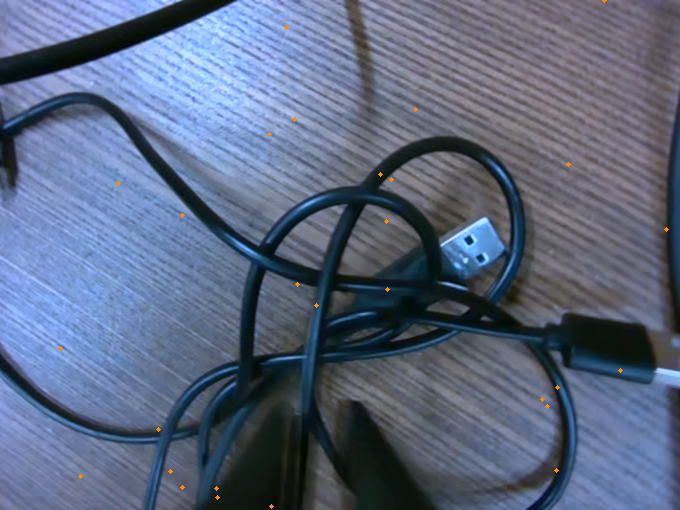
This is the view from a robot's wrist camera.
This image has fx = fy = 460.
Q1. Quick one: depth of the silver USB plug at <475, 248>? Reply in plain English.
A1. Around 11.5 centimeters.

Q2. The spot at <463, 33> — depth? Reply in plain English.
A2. I'd say 11.8 centimeters.

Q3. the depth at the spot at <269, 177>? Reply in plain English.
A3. Estimated at 12.9 centimeters.

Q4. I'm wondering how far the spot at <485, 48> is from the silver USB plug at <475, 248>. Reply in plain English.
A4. 5.1 centimeters or so.

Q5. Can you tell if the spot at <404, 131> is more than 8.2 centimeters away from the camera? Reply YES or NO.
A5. YES

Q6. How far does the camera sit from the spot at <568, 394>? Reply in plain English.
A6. About 12.0 centimeters.

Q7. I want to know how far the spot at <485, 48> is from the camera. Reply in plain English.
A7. It's roughly 11.8 centimeters from the lens.

